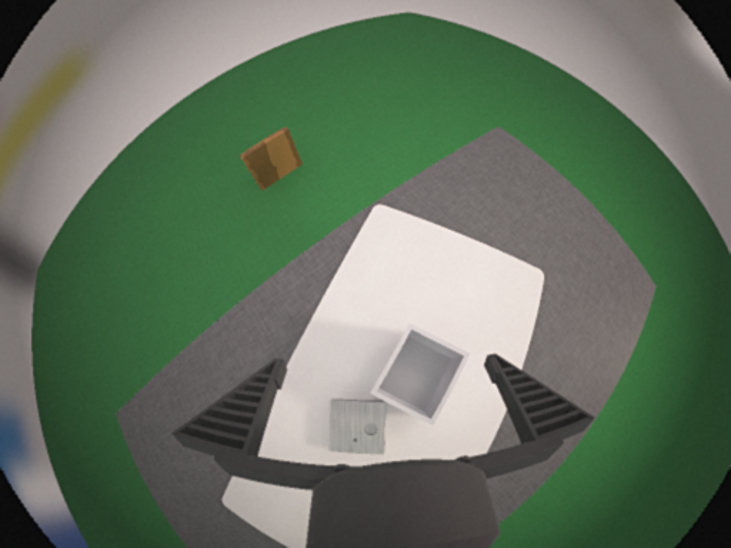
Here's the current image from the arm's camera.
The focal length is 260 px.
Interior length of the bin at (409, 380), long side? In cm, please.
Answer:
8.2 cm
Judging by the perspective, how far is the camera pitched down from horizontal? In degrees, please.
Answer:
68°
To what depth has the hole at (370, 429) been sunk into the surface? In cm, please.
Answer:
0.7 cm
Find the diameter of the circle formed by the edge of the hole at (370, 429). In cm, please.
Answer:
1.8 cm
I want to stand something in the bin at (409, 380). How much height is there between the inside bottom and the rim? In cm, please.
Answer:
6.4 cm
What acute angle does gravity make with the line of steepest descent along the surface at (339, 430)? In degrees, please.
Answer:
90°
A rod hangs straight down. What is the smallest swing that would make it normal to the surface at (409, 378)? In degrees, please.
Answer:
0°
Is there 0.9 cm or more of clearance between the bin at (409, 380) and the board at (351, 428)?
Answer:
No
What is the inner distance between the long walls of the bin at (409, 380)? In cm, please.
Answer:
7.0 cm
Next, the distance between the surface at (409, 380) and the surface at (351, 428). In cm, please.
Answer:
10.1 cm
